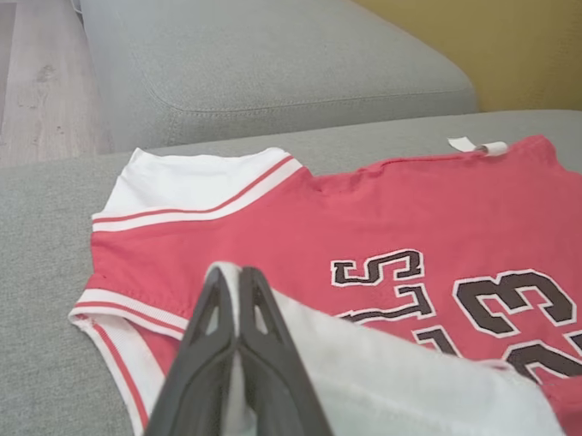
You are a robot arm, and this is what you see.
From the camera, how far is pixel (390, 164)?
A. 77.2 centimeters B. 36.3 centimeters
B
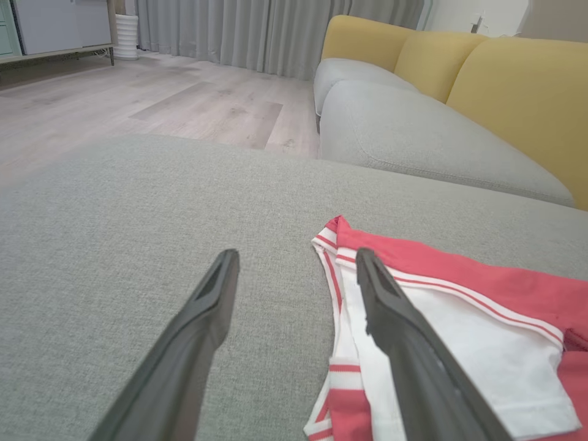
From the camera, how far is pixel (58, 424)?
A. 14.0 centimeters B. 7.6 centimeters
A
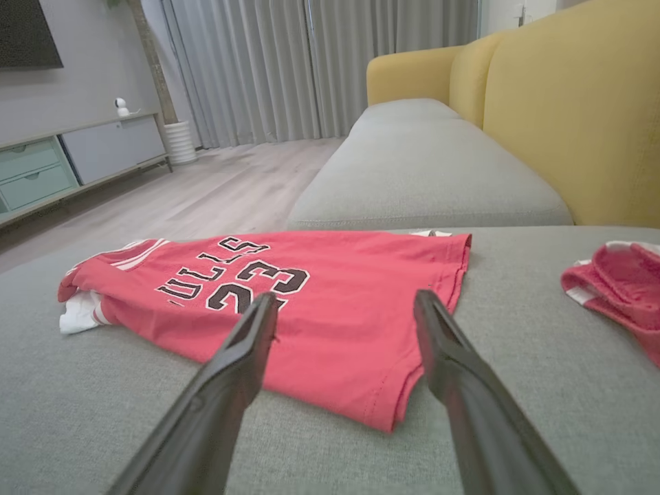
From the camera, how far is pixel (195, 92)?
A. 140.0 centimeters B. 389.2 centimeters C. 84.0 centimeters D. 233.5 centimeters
B
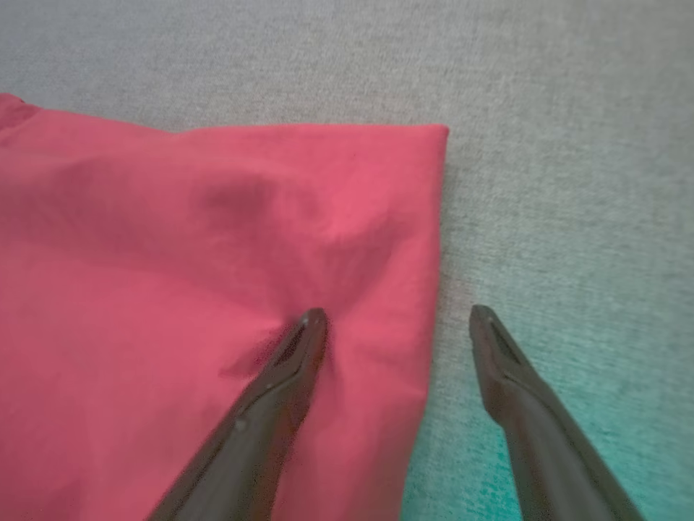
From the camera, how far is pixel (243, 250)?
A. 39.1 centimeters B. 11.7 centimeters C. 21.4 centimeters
B
